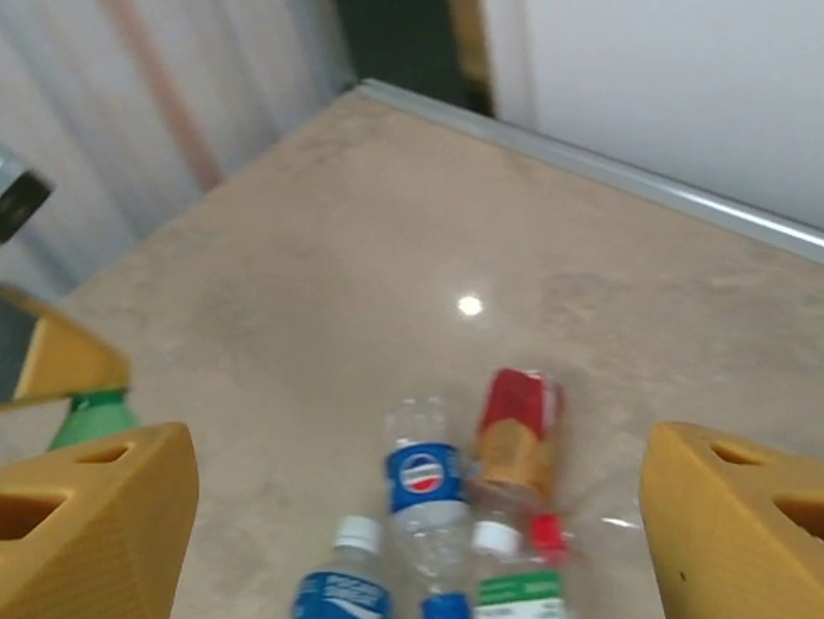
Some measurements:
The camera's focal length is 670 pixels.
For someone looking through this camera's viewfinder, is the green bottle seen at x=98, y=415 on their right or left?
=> Left.
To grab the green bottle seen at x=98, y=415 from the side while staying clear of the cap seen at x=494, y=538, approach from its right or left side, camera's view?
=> Left.
